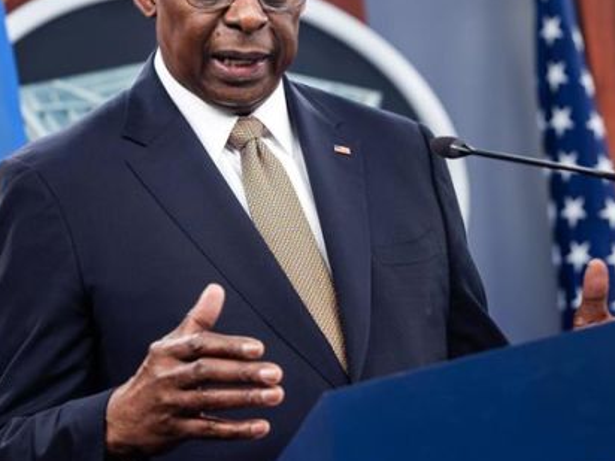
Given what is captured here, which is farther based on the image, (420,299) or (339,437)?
(420,299)

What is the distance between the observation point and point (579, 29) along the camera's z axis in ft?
42.0

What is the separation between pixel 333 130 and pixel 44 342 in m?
0.97

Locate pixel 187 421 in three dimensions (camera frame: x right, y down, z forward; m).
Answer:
(-0.15, 0.24, 4.49)

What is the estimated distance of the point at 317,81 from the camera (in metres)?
11.7

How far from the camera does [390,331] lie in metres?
5.69

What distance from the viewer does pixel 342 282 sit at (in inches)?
225

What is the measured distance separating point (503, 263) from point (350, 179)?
20.5 feet

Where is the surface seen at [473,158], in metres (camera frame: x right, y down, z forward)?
(0.56, -0.24, 12.24)

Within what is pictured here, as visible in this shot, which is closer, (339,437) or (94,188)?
(339,437)

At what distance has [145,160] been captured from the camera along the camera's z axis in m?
5.96

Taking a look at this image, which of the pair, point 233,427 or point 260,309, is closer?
point 233,427

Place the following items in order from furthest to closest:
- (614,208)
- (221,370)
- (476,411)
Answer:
(614,208) → (221,370) → (476,411)

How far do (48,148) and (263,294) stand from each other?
0.54 meters

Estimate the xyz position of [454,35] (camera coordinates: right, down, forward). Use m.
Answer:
(0.50, -0.67, 12.46)

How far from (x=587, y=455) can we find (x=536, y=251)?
9337 millimetres

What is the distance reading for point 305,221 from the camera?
592 centimetres

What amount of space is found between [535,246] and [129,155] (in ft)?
21.4

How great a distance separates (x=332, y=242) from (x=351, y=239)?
4 centimetres

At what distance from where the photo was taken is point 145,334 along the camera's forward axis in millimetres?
5546

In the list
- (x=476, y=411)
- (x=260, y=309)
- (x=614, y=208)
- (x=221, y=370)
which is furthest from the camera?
(x=614, y=208)

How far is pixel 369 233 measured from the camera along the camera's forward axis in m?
5.93

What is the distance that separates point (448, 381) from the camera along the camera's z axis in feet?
10.6
